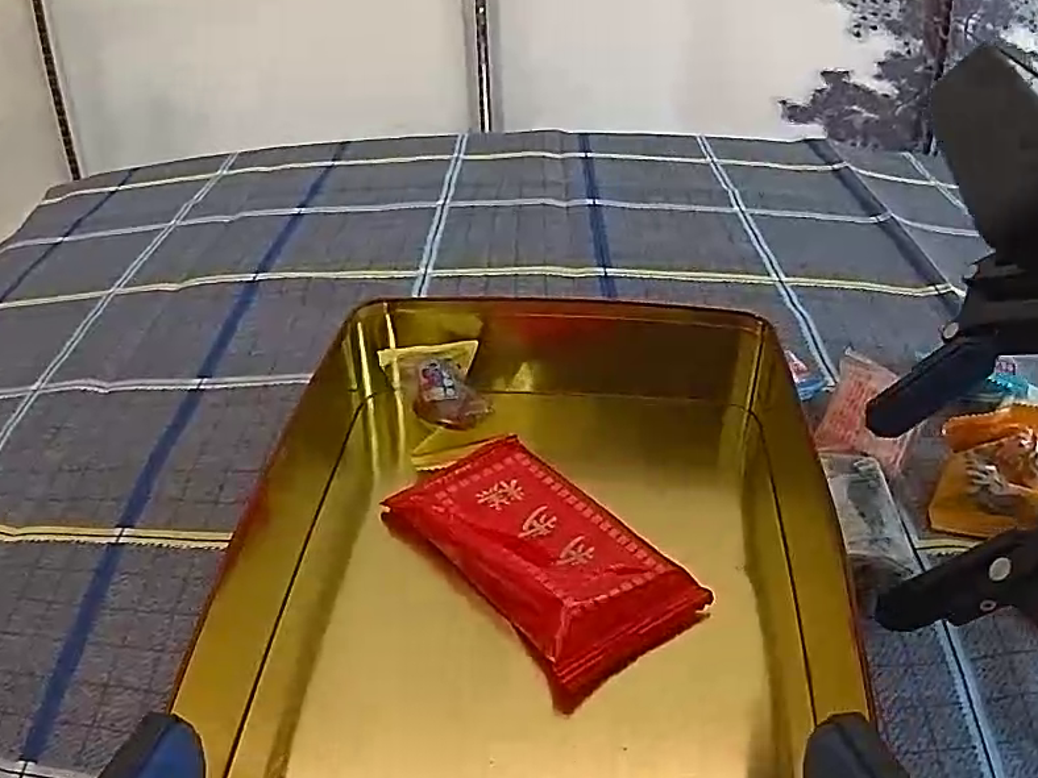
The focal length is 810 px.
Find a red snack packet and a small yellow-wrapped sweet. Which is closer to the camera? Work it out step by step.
Red snack packet: pixel (548, 564), depth ≈ 26.7 cm
Small yellow-wrapped sweet: pixel (443, 389), depth ≈ 31.7 cm
Comparison: 26.7 < 31.7
Closer: red snack packet
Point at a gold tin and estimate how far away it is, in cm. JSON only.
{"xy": [249, 527], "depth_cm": 23.8}
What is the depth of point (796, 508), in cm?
26.6
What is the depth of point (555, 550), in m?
0.271
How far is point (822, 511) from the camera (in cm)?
23.5
